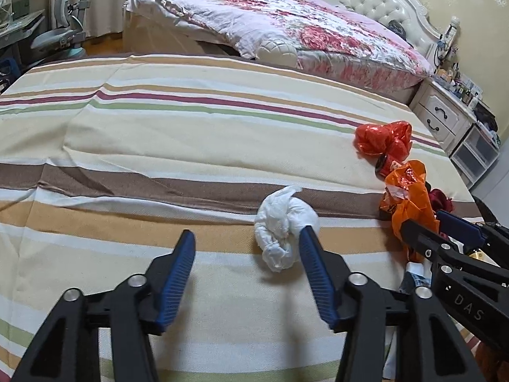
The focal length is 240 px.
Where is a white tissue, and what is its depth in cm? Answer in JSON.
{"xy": [282, 215], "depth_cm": 13.3}
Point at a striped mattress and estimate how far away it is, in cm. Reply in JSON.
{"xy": [80, 178], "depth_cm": 15.4}
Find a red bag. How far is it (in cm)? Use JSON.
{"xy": [374, 140], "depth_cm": 23.0}
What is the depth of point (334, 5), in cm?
172.3
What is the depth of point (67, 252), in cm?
11.6
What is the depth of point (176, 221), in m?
0.151
